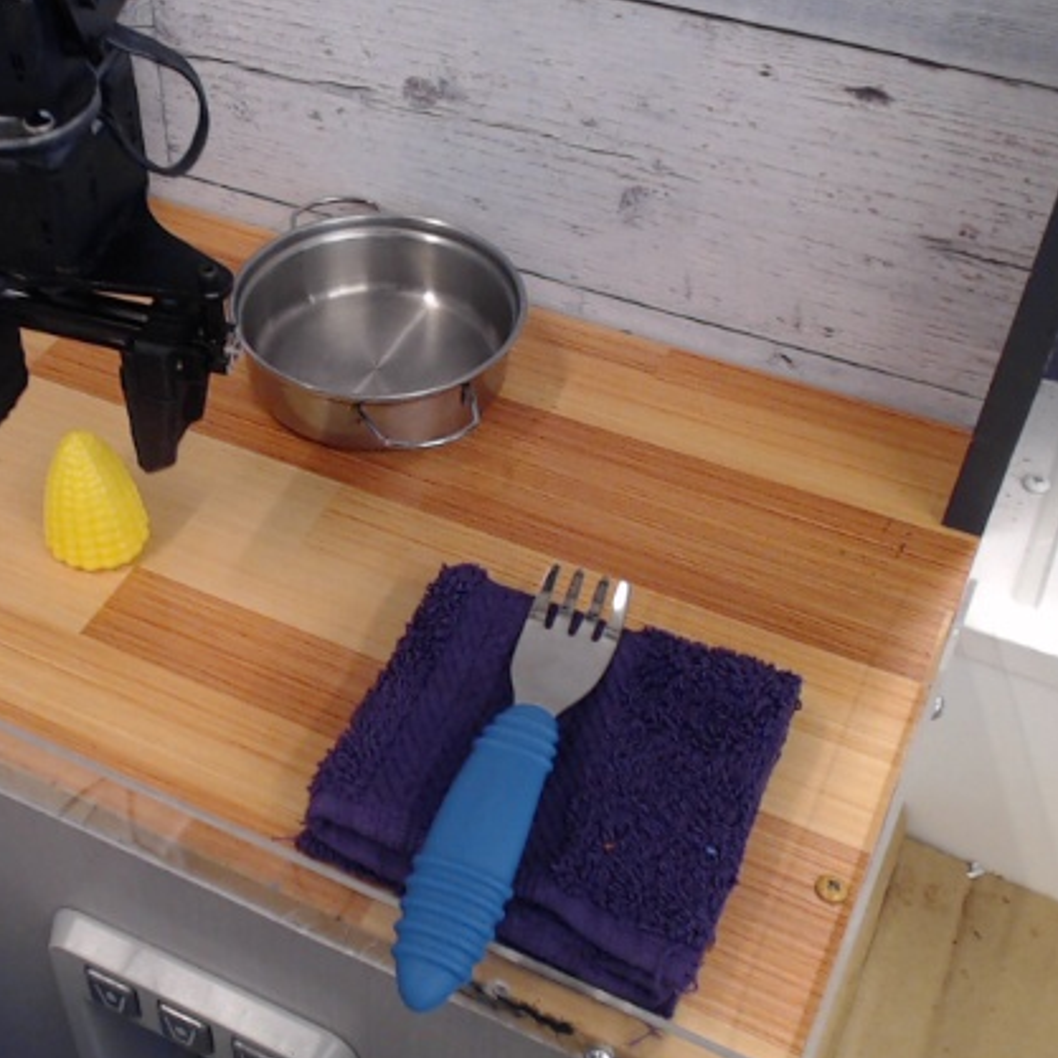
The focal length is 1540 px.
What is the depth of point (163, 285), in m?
0.390
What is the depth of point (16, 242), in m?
0.388
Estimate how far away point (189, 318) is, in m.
0.400
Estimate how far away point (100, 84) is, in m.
0.378
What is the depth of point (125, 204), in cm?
40.8
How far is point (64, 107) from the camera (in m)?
0.363
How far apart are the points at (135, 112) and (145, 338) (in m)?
0.059
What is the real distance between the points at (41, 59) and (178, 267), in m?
0.067
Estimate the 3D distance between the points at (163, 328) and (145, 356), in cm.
0.9
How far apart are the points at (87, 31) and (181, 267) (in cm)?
6.7
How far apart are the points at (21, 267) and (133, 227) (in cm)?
3.2
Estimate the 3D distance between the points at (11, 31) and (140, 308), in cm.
8.9
